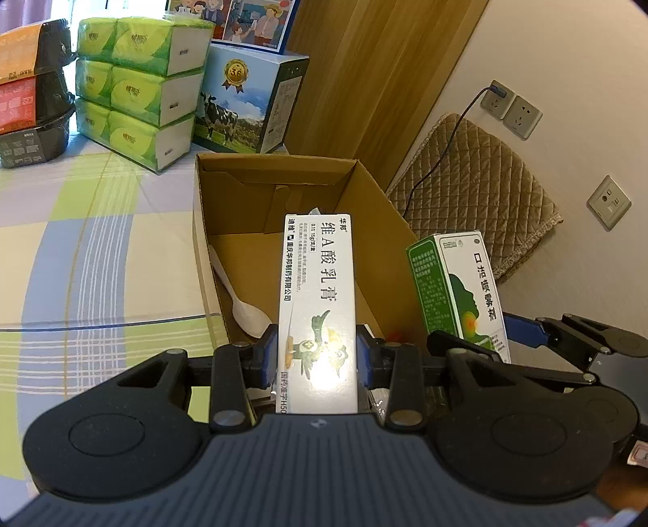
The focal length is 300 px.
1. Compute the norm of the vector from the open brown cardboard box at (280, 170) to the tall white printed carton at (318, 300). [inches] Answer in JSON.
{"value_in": 9.5}
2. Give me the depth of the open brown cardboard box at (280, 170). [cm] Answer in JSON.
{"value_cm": 34.9}
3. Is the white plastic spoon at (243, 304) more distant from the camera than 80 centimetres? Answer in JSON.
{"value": false}
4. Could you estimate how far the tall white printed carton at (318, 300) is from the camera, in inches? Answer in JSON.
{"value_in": 5.8}
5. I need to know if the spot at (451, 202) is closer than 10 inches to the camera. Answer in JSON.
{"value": false}
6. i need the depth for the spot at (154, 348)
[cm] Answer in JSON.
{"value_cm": 27.4}
